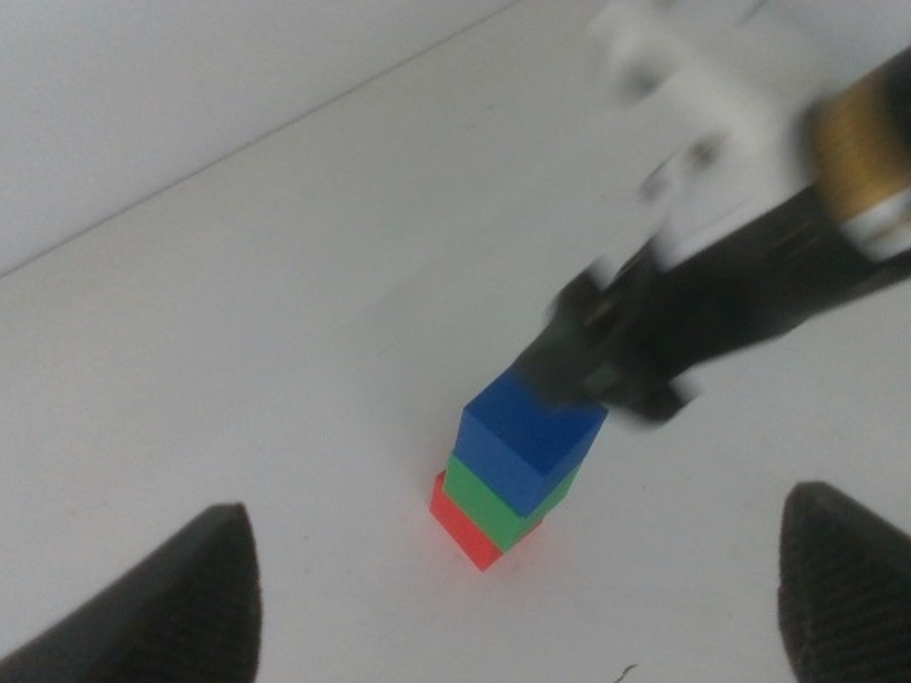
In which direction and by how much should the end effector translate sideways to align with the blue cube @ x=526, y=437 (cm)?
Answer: My estimate is 1.1cm right.
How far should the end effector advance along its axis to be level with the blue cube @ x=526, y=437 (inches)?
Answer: About 9.8in, forward only.
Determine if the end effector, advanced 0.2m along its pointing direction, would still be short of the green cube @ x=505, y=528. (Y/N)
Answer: Y
